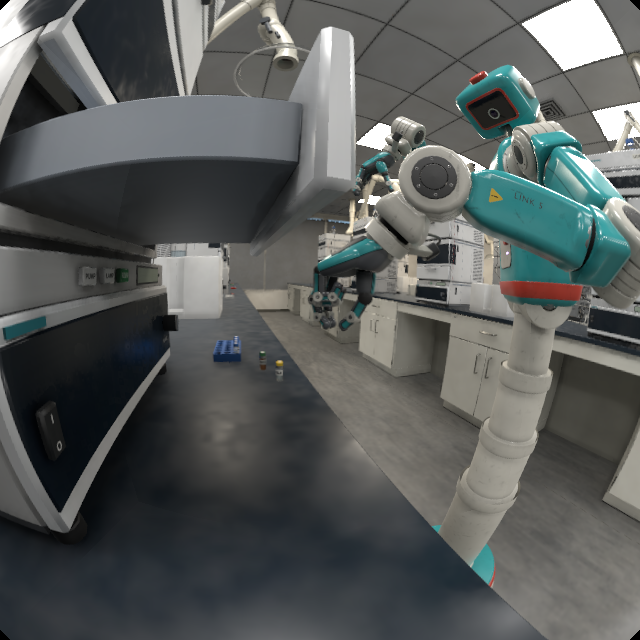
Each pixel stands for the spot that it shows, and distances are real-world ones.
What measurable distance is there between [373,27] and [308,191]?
211.2 cm

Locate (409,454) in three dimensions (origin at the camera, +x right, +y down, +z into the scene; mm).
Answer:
(520, 781, 1366)

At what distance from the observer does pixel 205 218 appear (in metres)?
0.23

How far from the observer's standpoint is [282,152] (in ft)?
0.36

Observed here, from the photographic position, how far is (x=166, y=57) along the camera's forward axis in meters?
0.18

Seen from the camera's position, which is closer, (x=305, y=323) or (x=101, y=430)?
(x=101, y=430)

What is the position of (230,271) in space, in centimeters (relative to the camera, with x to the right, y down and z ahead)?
(-234.0, -126.8, 667.7)

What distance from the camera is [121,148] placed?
3.33 inches

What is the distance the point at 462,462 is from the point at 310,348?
264.8 centimetres

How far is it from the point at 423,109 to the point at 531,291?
2.67 m

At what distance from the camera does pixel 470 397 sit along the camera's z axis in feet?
5.24

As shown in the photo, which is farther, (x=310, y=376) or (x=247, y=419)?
(x=310, y=376)

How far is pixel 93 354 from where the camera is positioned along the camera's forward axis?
0.522ft

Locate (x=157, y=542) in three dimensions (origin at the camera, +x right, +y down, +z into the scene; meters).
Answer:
(-0.109, 0.150, 0.112)

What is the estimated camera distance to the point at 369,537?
0.461ft

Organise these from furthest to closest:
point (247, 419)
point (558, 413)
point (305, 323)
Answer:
point (305, 323), point (558, 413), point (247, 419)

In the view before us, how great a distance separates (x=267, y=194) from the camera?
0.16 m

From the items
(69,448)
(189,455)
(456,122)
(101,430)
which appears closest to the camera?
(69,448)

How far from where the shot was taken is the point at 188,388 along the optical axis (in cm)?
37.0

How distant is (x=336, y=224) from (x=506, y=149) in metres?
7.48

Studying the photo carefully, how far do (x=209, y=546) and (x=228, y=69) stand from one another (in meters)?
2.64

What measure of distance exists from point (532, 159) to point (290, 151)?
0.35 m

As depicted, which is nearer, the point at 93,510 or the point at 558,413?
the point at 93,510
